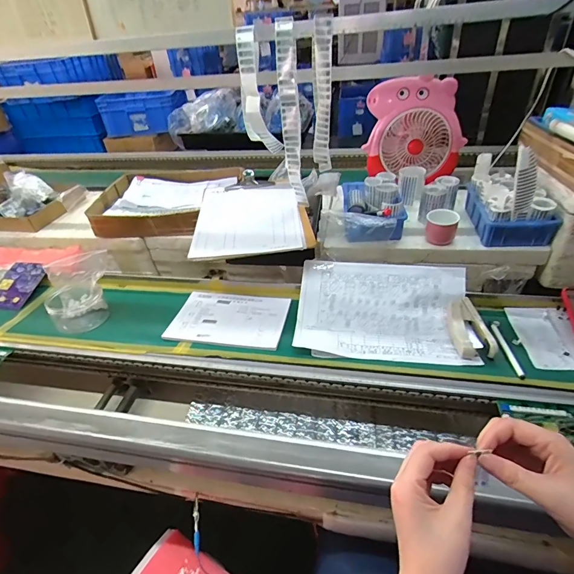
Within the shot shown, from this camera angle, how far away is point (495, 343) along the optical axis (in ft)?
1.855

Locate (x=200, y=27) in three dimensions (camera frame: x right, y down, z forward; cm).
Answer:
(-14.8, -44.4, 62.2)

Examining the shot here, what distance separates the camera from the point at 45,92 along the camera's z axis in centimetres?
119.4

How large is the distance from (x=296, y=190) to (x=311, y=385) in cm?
39.5

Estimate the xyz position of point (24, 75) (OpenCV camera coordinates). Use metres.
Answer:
(-1.359, -1.096, 1.882)

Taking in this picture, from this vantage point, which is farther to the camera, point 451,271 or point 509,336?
point 451,271

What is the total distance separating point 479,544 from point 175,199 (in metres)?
0.922

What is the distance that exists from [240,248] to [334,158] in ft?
2.696

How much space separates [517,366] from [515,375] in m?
0.016

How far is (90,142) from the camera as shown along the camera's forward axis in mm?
2243

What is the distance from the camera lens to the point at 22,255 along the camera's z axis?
2.890ft

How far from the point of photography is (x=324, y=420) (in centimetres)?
61.9

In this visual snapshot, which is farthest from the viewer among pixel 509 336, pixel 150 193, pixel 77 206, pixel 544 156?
pixel 77 206

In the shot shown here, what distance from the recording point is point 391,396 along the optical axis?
0.550 m

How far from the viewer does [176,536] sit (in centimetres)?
63.7

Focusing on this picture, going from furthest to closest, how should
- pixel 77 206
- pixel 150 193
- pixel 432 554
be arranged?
1. pixel 77 206
2. pixel 150 193
3. pixel 432 554

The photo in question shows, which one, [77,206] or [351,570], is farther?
[77,206]

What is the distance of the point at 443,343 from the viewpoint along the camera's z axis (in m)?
0.592

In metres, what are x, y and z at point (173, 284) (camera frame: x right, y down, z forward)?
(-0.241, -0.004, 0.773)

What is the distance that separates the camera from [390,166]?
1052 millimetres

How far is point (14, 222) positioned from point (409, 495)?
108.7cm

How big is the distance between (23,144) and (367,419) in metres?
2.673
